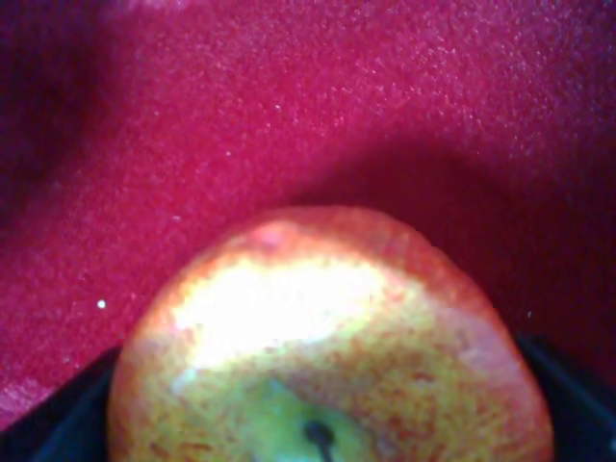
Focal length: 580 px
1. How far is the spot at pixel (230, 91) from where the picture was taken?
about 14.2 centimeters
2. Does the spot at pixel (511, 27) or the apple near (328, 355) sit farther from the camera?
the spot at pixel (511, 27)
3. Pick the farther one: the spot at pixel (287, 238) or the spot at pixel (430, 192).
the spot at pixel (430, 192)
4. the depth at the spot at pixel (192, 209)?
about 14.7 centimeters
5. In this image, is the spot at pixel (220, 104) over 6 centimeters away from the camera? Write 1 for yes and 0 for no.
1
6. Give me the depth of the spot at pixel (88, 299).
about 15.2 centimeters
